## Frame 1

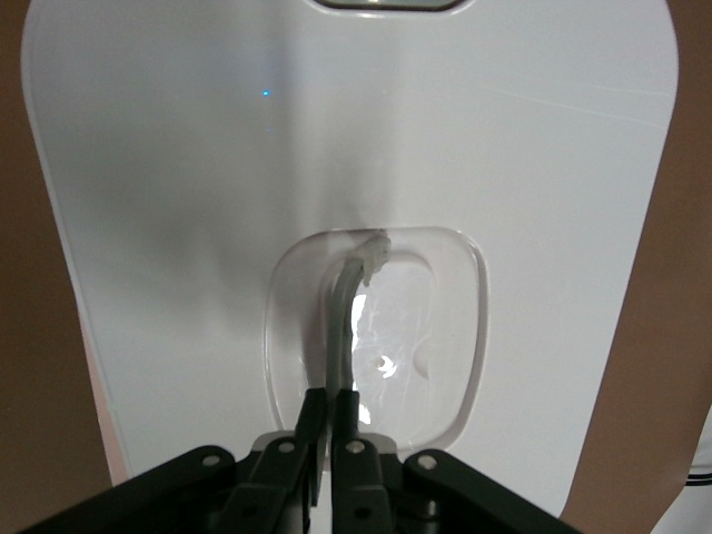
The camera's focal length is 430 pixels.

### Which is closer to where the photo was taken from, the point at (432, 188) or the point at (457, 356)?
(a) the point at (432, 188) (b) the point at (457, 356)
(a) the point at (432, 188)

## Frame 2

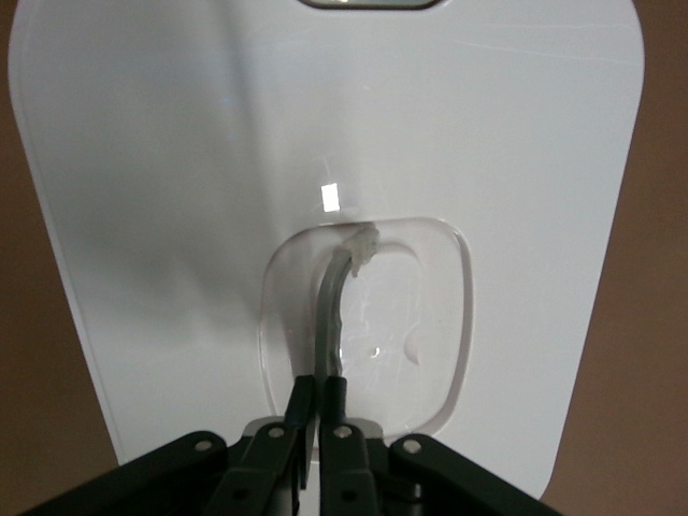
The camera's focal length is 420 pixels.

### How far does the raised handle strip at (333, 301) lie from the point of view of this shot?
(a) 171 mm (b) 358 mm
(a) 171 mm

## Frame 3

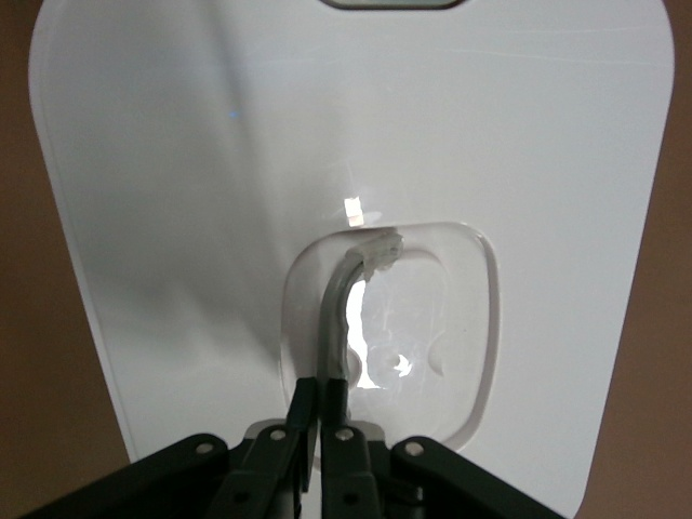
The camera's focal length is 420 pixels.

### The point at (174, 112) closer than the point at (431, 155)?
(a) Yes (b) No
(a) Yes

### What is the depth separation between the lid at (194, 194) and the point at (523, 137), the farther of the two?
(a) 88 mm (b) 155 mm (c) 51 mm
(c) 51 mm

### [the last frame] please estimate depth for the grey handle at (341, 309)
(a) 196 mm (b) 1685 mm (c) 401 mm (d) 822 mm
(a) 196 mm

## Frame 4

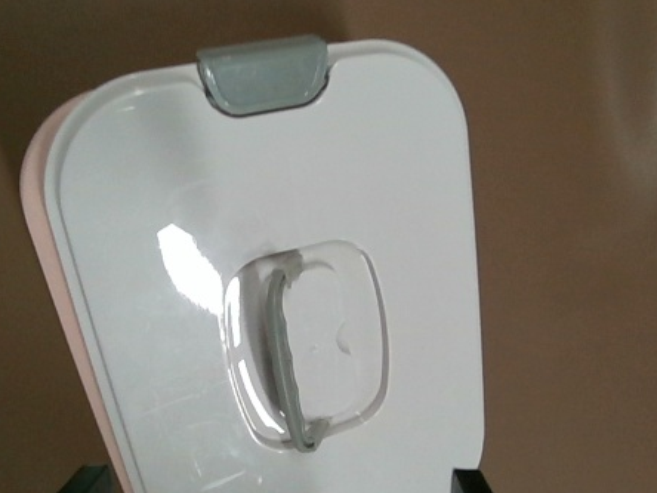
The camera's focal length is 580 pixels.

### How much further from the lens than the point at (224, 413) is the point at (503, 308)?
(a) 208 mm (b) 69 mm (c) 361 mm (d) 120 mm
(a) 208 mm

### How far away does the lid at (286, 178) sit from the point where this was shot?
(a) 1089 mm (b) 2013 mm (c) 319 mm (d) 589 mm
(c) 319 mm

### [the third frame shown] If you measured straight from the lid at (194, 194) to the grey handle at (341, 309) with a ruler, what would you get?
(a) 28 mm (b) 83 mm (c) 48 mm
(b) 83 mm

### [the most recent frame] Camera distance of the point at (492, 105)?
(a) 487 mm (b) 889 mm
(a) 487 mm

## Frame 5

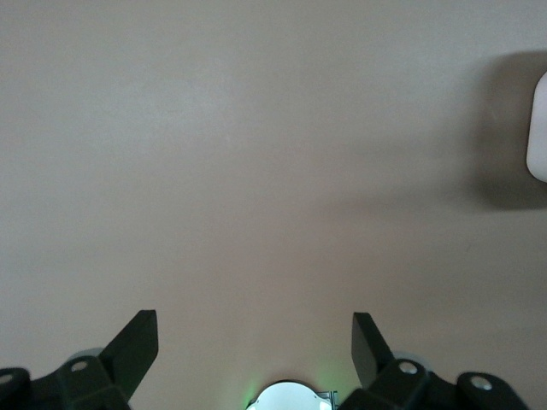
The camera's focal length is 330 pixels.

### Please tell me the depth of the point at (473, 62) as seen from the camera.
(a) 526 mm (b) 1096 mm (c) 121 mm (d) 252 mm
(a) 526 mm

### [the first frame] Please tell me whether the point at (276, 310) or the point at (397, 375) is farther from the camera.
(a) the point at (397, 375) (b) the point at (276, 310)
(a) the point at (397, 375)

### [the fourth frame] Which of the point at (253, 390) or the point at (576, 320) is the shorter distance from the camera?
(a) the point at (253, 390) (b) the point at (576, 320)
(a) the point at (253, 390)

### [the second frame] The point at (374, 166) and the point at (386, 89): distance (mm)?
31 mm

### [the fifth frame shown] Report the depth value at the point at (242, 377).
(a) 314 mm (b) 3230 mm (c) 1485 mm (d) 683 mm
(d) 683 mm

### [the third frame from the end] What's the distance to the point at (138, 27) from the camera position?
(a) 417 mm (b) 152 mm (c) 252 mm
(b) 152 mm

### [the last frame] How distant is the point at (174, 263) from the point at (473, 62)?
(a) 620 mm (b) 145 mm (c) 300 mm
(a) 620 mm

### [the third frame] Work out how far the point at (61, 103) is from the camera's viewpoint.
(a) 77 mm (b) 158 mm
(b) 158 mm

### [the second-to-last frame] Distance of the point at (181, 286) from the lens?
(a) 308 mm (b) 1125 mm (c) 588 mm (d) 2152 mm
(a) 308 mm

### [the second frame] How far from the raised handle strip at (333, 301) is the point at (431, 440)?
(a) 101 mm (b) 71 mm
(b) 71 mm

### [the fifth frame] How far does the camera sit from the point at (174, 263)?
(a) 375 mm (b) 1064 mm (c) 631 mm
(c) 631 mm

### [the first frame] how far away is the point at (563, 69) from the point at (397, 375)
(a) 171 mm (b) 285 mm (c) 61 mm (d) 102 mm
(a) 171 mm

